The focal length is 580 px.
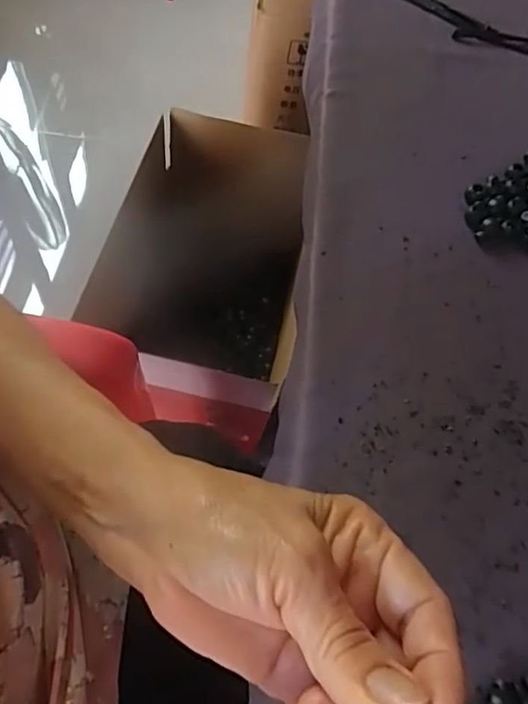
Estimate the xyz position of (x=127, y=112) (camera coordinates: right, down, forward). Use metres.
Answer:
(-0.469, -0.823, 1.891)

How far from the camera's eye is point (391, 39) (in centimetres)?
52.4

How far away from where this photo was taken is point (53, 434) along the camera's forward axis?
24.6cm

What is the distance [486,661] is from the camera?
12.47 inches

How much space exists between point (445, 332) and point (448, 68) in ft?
0.92

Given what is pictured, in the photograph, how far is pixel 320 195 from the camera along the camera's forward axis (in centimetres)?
43.1

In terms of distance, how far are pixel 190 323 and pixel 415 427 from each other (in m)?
0.59

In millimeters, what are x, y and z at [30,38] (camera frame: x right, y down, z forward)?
(-697, -933, 1594)

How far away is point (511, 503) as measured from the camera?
35.3 centimetres

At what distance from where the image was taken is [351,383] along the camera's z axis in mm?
373

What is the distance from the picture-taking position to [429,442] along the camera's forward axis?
1.190 feet

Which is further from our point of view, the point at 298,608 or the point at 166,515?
the point at 166,515

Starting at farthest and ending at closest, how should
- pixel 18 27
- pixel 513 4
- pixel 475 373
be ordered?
pixel 18 27 → pixel 513 4 → pixel 475 373

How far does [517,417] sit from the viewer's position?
1.237 feet

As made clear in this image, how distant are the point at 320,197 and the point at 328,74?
144 mm

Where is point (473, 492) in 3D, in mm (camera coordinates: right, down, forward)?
(119, 79, 353)

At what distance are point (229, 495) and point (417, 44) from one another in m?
0.49

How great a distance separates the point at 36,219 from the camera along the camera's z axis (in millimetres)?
2239

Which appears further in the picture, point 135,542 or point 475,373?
point 475,373

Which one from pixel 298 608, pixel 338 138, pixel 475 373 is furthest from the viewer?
pixel 338 138

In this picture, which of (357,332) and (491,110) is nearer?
(357,332)

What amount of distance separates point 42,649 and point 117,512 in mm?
120

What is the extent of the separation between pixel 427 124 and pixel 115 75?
155.2cm
